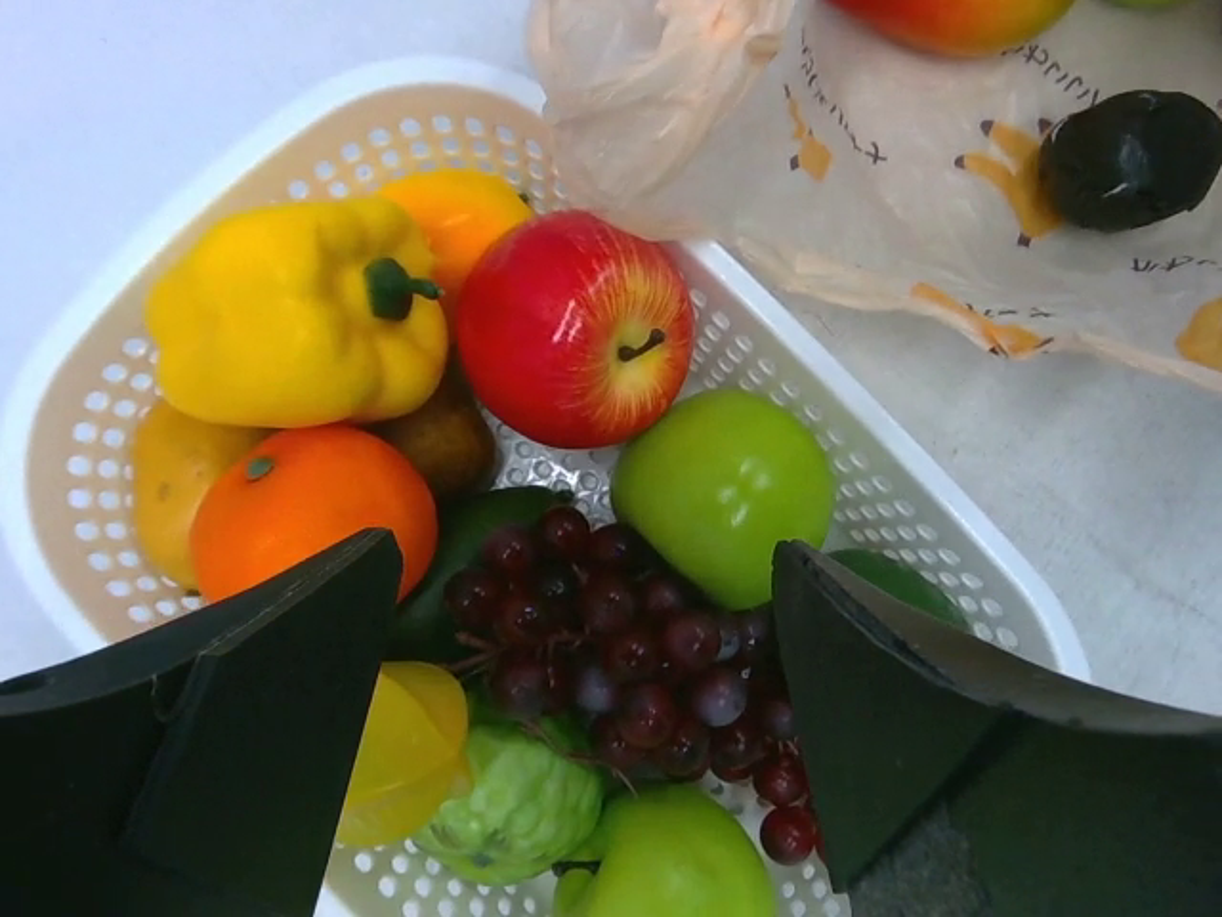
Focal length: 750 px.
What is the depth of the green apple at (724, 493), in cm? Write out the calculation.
True size: about 6.8 cm
Edge pixels: (667, 560), (794, 415)
Size in pixels = sqrt((794 - 667)^2 + (560 - 415)^2) = 193 px
Distance from the camera = focal length * true size / size in pixels = 750 * 6.8 / 193 = 26.4 cm
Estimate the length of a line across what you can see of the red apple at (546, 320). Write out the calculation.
True size: about 8.0 cm
Edge pixels: (462, 283), (682, 380)
Size in pixels = sqrt((682 - 462)^2 + (380 - 283)^2) = 240 px
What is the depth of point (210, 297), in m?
0.210
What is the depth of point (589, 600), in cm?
25.5
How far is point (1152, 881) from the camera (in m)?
0.050
